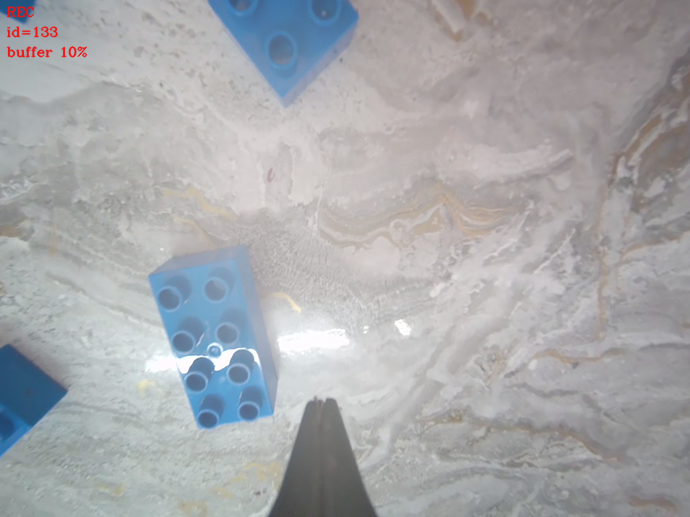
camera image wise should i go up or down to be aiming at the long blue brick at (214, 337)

up

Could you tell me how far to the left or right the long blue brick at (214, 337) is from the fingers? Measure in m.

left 0.038 m

